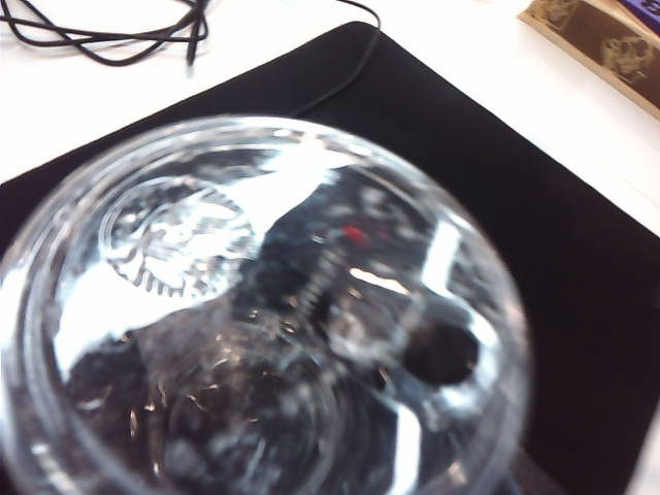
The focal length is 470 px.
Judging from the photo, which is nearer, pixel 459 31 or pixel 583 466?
pixel 583 466

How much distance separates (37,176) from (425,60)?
25.4 centimetres

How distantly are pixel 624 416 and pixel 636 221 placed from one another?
0.135 metres

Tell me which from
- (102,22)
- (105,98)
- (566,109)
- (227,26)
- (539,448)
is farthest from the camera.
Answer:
(566,109)

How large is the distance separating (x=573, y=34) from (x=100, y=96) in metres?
0.368

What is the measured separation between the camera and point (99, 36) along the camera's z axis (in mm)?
253

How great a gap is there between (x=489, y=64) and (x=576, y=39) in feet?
0.335

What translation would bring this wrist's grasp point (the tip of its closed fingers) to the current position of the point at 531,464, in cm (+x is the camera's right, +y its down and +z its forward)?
(8.7, 5.0, 9.6)

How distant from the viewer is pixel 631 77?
1.254 ft

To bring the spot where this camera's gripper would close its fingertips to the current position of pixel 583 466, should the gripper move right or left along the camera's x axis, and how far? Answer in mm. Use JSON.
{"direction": "right", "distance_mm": 112}

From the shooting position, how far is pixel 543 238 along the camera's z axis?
263mm

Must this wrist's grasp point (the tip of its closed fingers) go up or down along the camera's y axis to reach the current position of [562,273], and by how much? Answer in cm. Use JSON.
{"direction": "up", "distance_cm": 2.4}

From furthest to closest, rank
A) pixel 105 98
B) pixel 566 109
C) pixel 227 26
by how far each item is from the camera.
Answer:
1. pixel 566 109
2. pixel 227 26
3. pixel 105 98

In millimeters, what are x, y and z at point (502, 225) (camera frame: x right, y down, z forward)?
(91, -13, 259)

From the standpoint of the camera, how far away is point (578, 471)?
195 millimetres

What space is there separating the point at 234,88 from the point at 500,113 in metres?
0.181

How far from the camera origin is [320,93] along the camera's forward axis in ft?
0.905

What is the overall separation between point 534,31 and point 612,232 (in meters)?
0.215

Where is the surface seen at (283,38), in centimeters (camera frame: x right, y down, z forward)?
(-3.6, -13.4, 30.0)

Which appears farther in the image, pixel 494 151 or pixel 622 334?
pixel 494 151

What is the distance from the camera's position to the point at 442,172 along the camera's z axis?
0.269 meters

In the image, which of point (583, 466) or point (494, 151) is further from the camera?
point (494, 151)

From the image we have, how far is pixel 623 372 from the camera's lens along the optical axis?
0.750ft

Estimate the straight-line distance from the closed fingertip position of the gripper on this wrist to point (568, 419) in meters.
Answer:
0.161

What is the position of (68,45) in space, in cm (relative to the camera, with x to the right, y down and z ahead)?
(-14.2, -10.7, 24.7)

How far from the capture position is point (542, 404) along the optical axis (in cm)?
20.7

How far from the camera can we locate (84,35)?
0.825 feet
